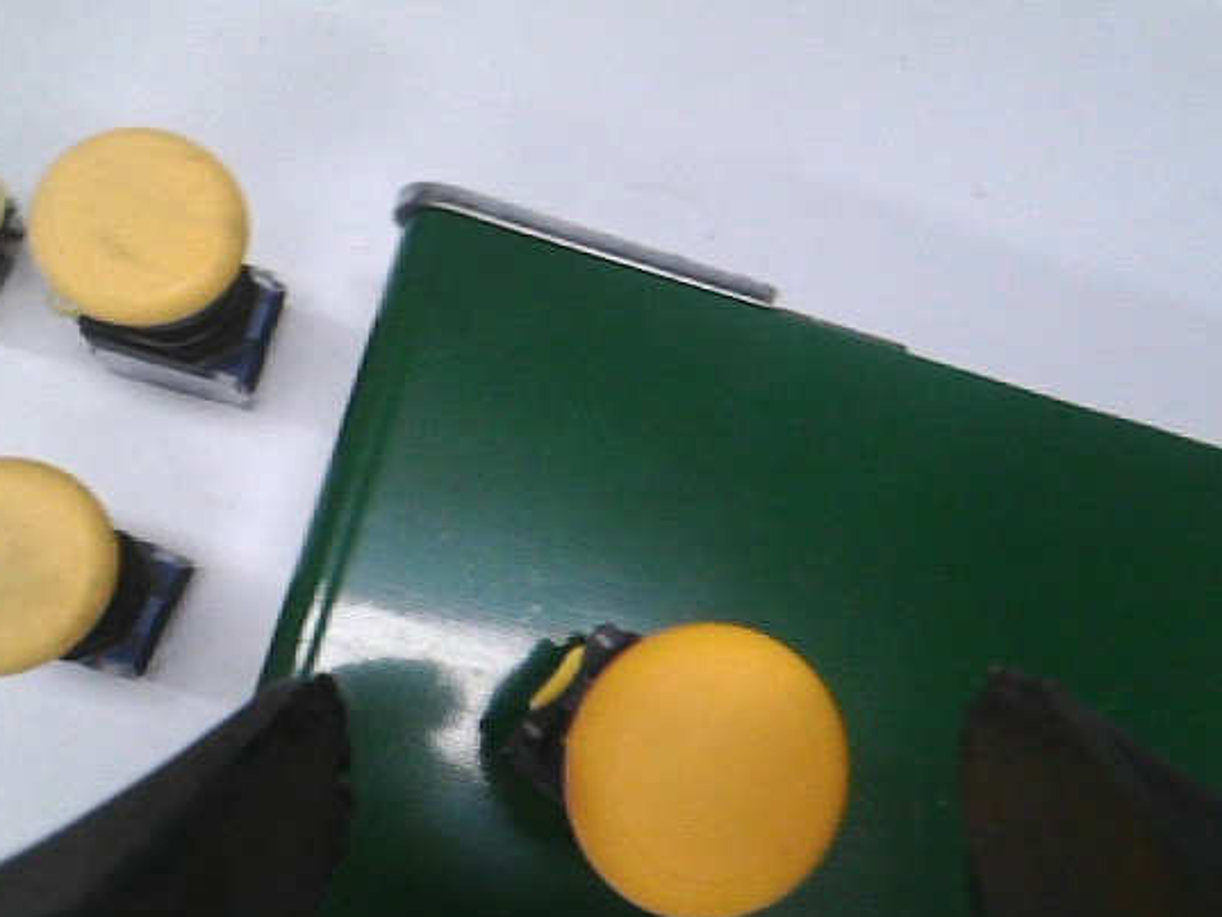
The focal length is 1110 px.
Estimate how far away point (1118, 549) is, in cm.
24.9
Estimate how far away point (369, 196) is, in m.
0.294
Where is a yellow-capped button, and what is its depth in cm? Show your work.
Position in the image: (26, 544)
Edge pixels: (25, 460), (25, 670)
Apparent span = 670 - 460 = 210 px
Physical span ≈ 3.6 cm
Depth = focal length × physical span / apparent span = 1110 × 3.6 / 210 = 19.0 cm
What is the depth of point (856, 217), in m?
0.327
